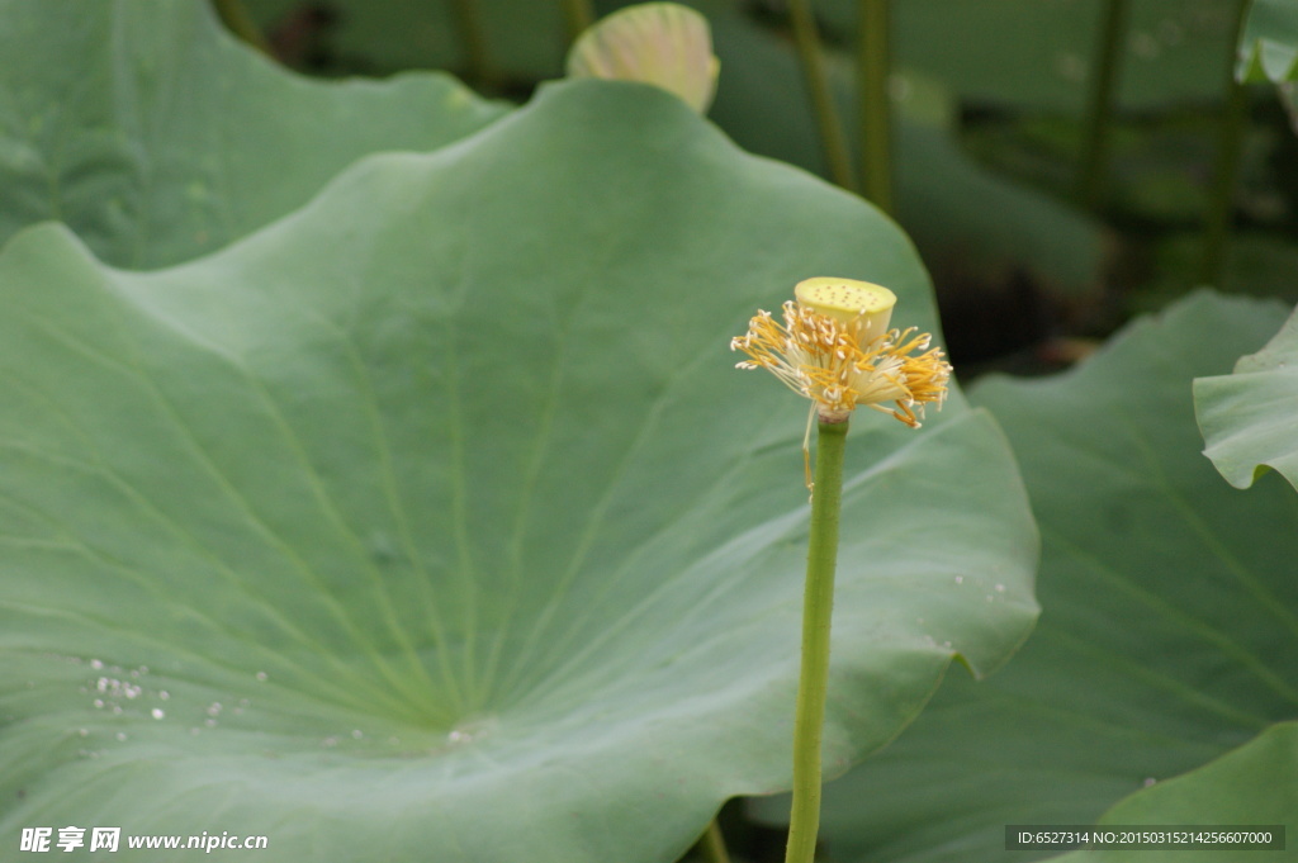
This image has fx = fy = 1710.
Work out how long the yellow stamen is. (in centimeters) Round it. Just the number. 6
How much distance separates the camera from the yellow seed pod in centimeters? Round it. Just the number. 50
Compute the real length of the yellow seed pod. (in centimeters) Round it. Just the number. 3
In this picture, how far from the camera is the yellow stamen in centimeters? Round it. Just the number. 50
